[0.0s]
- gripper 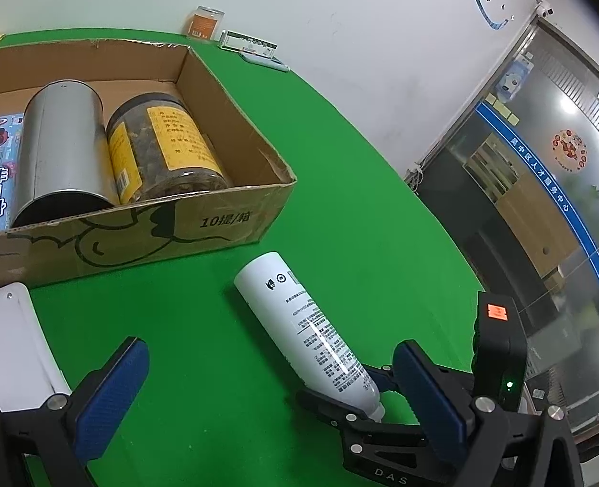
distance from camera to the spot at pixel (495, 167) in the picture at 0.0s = 69.3 inches
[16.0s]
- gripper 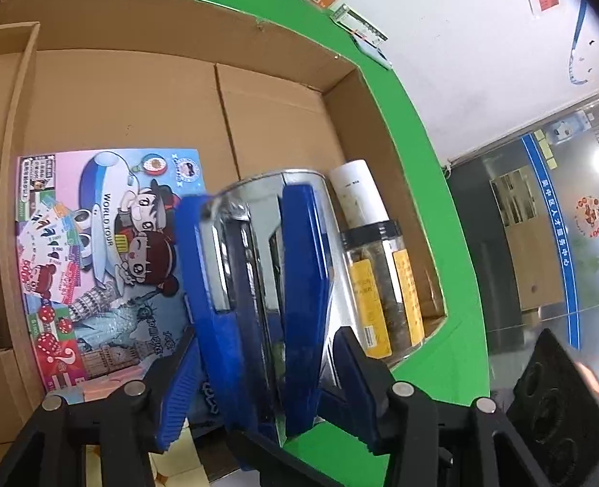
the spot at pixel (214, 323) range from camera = 4.0 inches
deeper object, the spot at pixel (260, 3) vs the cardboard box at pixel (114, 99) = The spot at pixel (260, 3)
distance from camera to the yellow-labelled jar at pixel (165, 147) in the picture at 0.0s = 6.6 inches
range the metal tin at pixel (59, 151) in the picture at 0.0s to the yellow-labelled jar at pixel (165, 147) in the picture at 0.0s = 2.8 inches
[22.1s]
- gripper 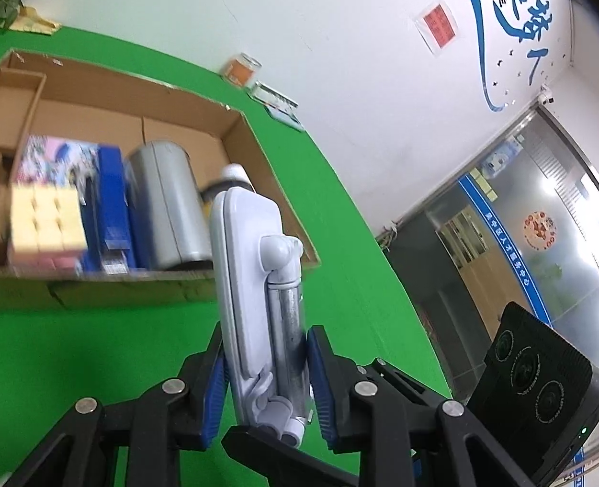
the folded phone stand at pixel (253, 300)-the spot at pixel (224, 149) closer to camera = The folded phone stand at pixel (253, 300)
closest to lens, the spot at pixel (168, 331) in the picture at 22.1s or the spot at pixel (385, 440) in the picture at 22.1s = The spot at pixel (385, 440) in the picture at 22.1s
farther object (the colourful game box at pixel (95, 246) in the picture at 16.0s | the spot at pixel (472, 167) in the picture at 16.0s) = The spot at pixel (472, 167) in the picture at 16.0s
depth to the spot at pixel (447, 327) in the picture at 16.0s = 17.4 inches
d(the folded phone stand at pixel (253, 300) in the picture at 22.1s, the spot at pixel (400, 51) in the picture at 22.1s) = 48.5 inches
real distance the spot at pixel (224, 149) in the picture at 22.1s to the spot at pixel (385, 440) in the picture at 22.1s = 20.3 inches
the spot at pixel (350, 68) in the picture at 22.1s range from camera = 37.5 inches
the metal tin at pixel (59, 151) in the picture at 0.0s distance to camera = 4.9 inches
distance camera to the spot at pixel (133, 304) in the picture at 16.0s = 5.1 inches
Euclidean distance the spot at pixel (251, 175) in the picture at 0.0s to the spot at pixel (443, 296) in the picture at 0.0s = 12.5 inches
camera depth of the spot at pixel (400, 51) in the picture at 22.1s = 37.3 inches
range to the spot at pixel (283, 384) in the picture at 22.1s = 4.1 inches
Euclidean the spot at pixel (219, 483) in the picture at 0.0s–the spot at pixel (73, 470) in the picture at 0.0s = 5.4 inches
